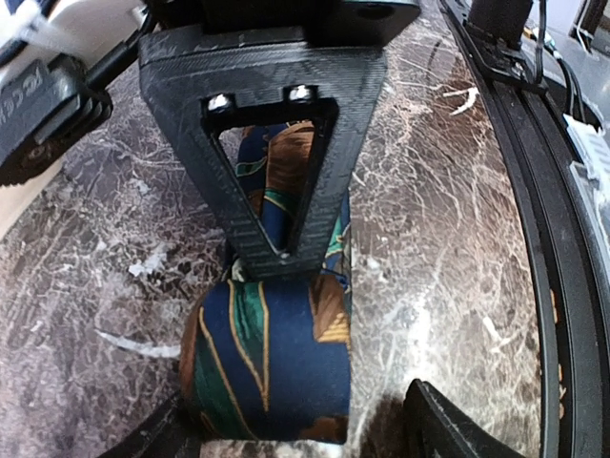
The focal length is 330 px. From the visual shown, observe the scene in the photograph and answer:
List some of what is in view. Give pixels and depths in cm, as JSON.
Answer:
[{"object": "marble table", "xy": [457, 239], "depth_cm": 13.6}]

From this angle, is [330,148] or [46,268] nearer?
[330,148]

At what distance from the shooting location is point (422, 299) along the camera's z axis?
0.121m

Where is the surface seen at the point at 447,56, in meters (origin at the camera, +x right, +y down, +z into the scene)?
(0.134, -0.154, 0.242)

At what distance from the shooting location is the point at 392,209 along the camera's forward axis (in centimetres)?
14.5

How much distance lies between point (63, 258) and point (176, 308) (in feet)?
0.225

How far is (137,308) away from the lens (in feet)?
0.385

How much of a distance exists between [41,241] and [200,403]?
0.421ft

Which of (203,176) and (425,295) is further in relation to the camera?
(425,295)

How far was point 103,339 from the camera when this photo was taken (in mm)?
109

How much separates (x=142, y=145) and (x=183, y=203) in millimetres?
57

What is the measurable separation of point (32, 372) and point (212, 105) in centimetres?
13.0

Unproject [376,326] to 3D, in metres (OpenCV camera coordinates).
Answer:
(0.030, 0.036, 0.115)

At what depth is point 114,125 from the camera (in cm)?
18.4

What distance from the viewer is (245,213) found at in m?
0.090

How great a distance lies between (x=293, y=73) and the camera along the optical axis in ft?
0.246

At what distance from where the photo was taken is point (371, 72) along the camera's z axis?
3.04 inches

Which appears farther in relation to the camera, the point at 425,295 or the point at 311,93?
the point at 425,295
